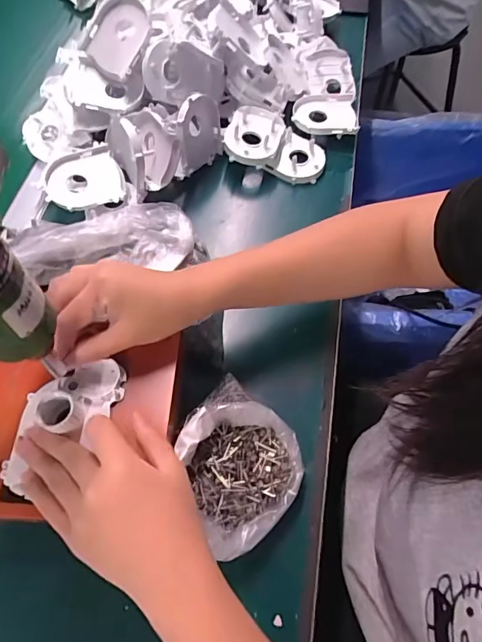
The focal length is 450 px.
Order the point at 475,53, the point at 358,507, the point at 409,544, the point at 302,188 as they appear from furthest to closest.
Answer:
the point at 475,53 → the point at 302,188 → the point at 358,507 → the point at 409,544

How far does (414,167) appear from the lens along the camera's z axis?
81.9cm

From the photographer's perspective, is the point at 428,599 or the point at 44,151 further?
the point at 44,151

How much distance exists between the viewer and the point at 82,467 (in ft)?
0.991

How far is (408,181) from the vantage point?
0.842 metres

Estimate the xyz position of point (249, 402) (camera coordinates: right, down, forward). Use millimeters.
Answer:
(7, 68, 386)

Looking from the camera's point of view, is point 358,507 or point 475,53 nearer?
point 358,507

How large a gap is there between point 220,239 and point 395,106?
4.219 feet

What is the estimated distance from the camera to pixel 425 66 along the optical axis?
139.1 cm

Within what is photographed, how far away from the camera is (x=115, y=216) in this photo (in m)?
0.470

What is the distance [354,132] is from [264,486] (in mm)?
418

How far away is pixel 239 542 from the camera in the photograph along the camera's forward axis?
1.104 feet

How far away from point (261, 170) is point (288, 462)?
1.128ft

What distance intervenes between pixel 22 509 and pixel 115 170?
14.19 inches

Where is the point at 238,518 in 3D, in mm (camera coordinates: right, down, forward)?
(-2, 151, 351)

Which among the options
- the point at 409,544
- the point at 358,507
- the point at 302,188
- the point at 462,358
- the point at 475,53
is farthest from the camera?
the point at 475,53

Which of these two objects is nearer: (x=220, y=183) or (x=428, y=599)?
(x=428, y=599)

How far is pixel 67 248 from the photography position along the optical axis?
1.492 feet

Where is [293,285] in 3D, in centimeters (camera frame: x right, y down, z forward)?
(4.5, -3.1, 38.8)

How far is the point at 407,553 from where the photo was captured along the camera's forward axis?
0.336 meters

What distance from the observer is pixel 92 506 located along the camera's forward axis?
10.64 inches

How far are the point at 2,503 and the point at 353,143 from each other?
1.686 ft

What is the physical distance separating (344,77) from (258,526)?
53.7 cm
